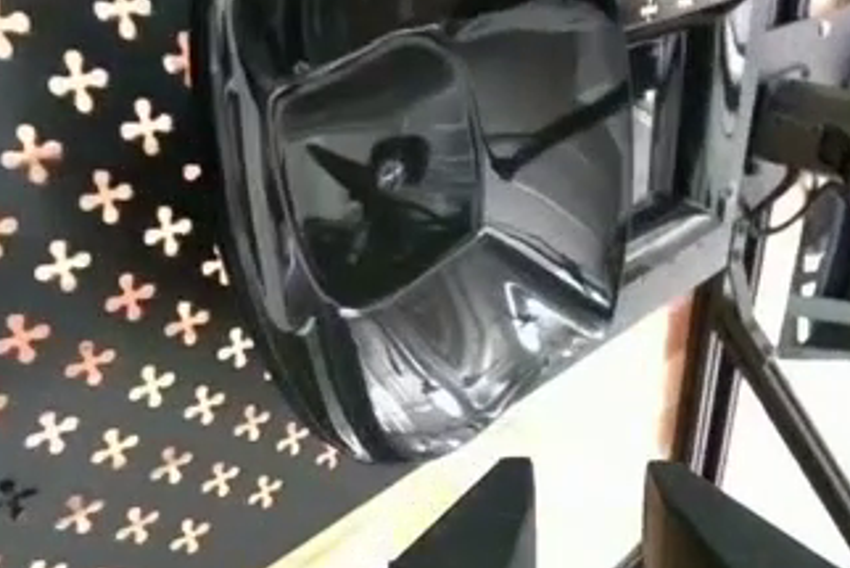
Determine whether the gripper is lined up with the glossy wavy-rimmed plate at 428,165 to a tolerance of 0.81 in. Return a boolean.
False
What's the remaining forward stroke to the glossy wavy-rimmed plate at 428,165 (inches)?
Roughly 2.0 in.
